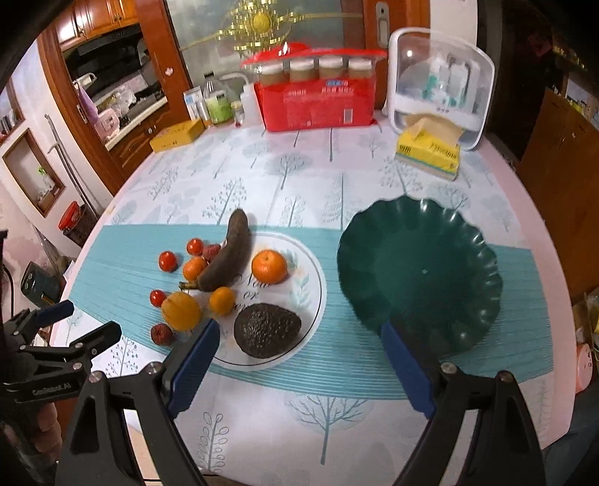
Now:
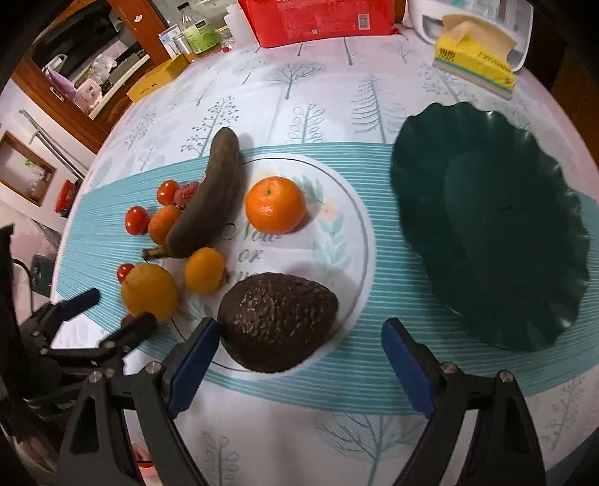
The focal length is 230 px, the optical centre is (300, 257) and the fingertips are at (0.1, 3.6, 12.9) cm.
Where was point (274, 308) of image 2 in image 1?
[268, 319]
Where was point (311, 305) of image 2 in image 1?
[285, 319]
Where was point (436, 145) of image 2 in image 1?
[375, 230]
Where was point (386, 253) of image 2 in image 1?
[333, 298]
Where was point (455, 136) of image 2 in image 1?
[392, 220]
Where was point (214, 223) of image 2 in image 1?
[229, 273]
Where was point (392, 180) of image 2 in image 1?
[338, 255]
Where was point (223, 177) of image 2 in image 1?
[237, 244]
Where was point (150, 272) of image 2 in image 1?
[186, 297]
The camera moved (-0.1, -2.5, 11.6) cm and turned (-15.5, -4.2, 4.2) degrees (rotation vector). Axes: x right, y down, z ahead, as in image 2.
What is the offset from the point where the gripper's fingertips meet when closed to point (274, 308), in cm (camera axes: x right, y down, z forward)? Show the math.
Same point in image 1: (268, 319)
Lens distortion: small
Corrected for the turn = (268, 319) rotated by (15.5, 4.2, -4.2) degrees = (288, 257)
Shift in y = 257 - 308 = -51 px
Pixels from centre = 257 - 257 = 0 px
Depth = (focal length * move down - pixels from centre * move ahead) / shift = (230 * (-2.5) - 0 * 11.6) / (-51) = (-575 - 0) / (-51) = -575 / (-51) = 11.3 cm
Right of the camera = (x - centre x) * depth / focal length = (274 - 300) * 11.3 / 230 = -1.3 cm
Down from the camera = (y - centre y) * depth / focal length = (308 - 257) * 11.3 / 230 = 2.5 cm
Offset = (right, down, depth) - fingertips = (-1.3, 2.5, 11.3) - (0.1, 3.6, 12.9) = (-1.4, -1.1, -1.6) cm
Between the fingers? maybe
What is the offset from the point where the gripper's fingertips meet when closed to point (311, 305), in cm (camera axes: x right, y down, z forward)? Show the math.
Same point in image 1: (285, 319)
Lens distortion: small
Corrected for the turn = (285, 319) rotated by (15.5, 4.2, -4.2) degrees = (304, 256)
Shift in y = 256 - 305 = -49 px
Pixels from centre = 256 - 257 = -1 px
Depth = (focal length * move down - pixels from centre * move ahead) / shift = (230 * (-2.5) - (-1) * 11.6) / (-49) = (-575 - (-11.6)) / (-49) = -563.4 / (-49) = 11.5 cm
Right of the camera = (x - centre x) * depth / focal length = (311 - 300) * 11.5 / 230 = 0.6 cm
Down from the camera = (y - centre y) * depth / focal length = (305 - 257) * 11.5 / 230 = 2.4 cm
Offset = (right, down, depth) - fingertips = (0.6, 2.4, 11.5) - (0.1, 3.6, 12.9) = (0.5, -1.2, -1.4) cm
Between the fingers? maybe
